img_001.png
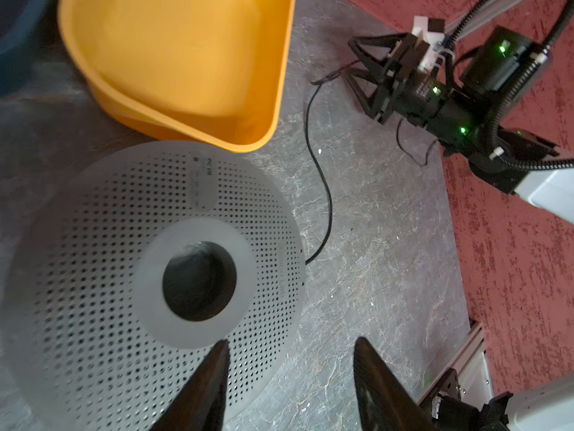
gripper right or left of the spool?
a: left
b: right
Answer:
b
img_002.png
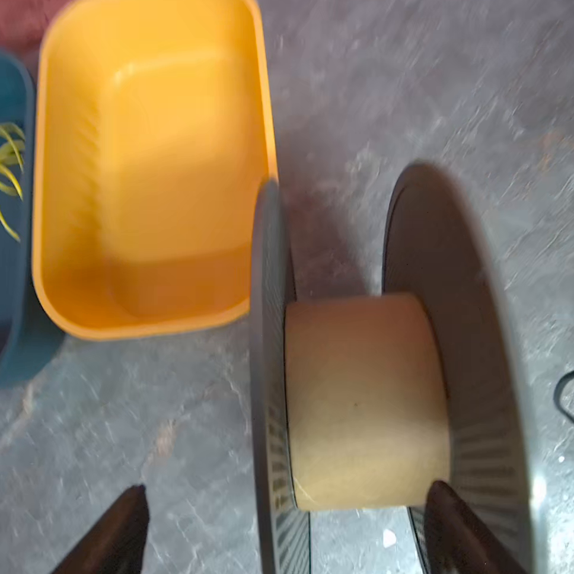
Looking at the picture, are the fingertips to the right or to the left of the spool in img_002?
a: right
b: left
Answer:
b
